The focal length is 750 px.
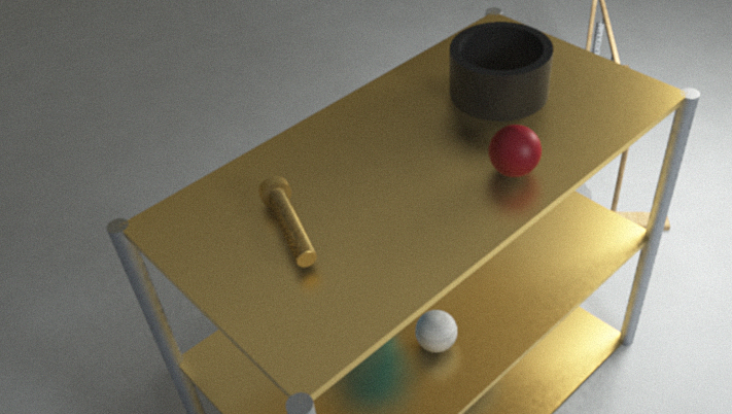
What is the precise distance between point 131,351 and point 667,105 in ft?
2.346

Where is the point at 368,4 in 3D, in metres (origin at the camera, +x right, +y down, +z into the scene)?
(0.005, -0.436, 1.632)

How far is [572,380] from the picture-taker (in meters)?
0.896

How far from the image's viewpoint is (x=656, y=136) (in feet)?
4.039

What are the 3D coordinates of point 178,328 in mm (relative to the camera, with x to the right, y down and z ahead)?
(-250, 161, 1013)

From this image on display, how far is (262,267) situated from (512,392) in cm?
44.4

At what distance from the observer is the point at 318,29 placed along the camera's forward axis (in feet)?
5.149

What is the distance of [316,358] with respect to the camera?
1.649ft

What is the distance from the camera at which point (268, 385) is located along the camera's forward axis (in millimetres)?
708

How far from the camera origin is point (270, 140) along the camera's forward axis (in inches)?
26.90

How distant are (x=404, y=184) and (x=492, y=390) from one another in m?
0.378

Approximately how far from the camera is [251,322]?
0.530m

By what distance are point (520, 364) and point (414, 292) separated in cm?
43.1

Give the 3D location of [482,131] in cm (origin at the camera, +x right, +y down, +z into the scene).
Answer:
(10.4, -6.7, 67.0)

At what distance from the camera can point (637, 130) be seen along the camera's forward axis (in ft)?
2.147

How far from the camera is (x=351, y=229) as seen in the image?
23.27 inches

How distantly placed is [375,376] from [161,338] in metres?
0.201
